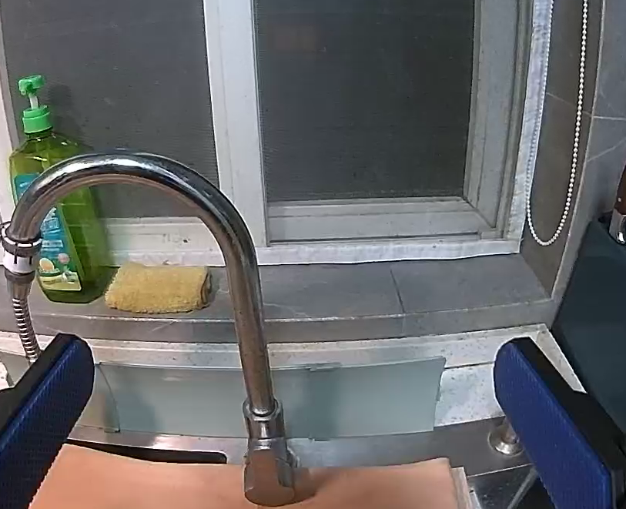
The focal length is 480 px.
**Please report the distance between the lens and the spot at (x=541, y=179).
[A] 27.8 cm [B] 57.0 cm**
[B] 57.0 cm

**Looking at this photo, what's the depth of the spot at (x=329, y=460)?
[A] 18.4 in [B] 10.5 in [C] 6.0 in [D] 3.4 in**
[A] 18.4 in

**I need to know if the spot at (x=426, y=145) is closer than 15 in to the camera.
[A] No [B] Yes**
[A] No

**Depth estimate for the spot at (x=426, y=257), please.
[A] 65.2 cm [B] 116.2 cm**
[A] 65.2 cm

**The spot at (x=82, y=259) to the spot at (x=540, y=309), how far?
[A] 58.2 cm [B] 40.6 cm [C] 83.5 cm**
[A] 58.2 cm

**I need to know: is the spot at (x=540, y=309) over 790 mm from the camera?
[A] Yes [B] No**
[B] No

